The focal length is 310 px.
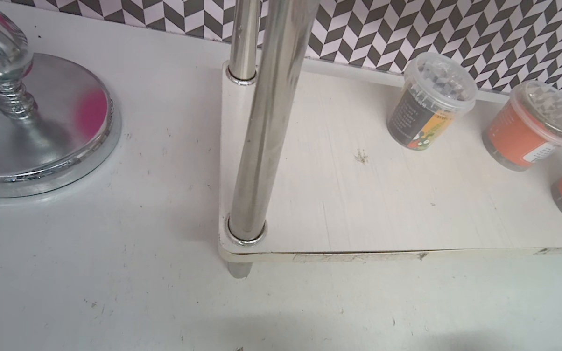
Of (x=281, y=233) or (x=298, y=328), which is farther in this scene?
(x=298, y=328)

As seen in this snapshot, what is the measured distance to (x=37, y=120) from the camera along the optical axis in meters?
0.293

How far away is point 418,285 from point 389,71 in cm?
35.3

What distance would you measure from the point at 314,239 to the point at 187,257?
0.381 ft

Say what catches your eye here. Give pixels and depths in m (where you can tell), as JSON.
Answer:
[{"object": "wire stand", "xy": [10, 132]}, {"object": "shelf", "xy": [358, 188], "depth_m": 0.277}, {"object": "cups", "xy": [430, 106], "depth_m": 0.275}]

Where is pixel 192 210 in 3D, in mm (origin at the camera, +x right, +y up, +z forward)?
(-82, -33, 303)

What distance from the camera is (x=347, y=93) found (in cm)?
35.1

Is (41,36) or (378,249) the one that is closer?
(378,249)

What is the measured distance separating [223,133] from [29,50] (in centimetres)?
15.8

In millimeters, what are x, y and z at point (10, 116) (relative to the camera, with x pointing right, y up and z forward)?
(-230, 46, 287)

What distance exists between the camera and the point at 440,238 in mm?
267

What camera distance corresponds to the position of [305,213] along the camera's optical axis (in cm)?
25.0

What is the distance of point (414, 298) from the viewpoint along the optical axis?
30.2 cm

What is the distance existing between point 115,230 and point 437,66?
323 mm

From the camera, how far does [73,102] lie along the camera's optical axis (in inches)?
12.27

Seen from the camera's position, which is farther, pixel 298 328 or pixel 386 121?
pixel 386 121

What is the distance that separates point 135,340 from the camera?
0.237 meters

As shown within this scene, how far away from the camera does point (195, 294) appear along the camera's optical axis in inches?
10.34
